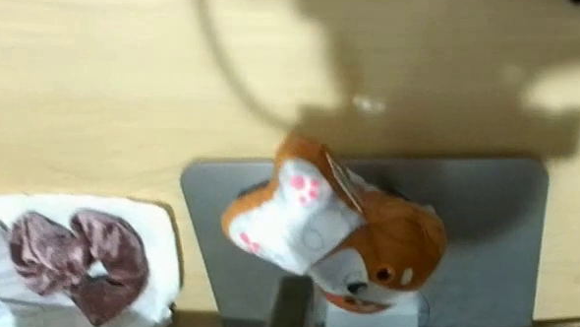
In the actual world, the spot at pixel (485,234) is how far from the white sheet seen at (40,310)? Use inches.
14.4
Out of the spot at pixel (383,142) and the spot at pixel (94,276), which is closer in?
spot at pixel (383,142)
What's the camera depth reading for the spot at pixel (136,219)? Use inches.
20.9
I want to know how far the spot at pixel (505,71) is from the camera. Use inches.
16.6
